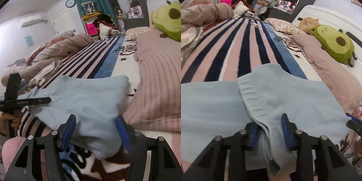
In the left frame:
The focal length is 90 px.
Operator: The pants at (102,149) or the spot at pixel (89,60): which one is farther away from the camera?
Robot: the spot at pixel (89,60)
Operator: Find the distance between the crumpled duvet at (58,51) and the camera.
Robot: approx. 80.4 cm
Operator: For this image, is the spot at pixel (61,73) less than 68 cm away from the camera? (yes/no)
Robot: yes
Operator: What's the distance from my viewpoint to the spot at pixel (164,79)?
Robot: approx. 10.4 cm
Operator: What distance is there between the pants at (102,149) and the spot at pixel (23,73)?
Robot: approx. 85.0 cm
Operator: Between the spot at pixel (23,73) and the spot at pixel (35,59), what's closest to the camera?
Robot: the spot at pixel (23,73)
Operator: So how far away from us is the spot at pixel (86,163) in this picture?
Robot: approx. 10.9 cm
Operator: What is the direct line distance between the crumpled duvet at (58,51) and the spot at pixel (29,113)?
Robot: approx. 72.7 cm
